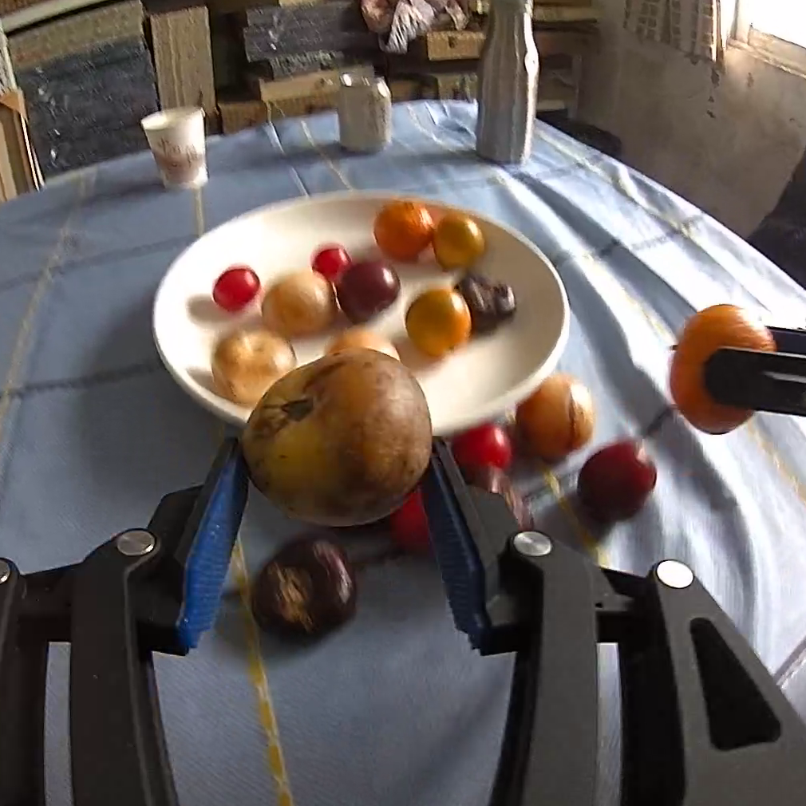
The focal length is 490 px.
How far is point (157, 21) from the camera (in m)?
1.098
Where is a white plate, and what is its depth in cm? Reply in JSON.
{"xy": [474, 385], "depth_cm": 26.2}
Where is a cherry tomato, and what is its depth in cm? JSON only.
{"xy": [235, 288], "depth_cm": 31.1}
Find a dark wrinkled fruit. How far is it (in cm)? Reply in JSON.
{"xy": [306, 590], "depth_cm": 17.4}
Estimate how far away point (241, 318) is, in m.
0.319
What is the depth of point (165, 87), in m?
1.220
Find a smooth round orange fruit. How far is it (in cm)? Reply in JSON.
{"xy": [403, 227], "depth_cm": 34.8}
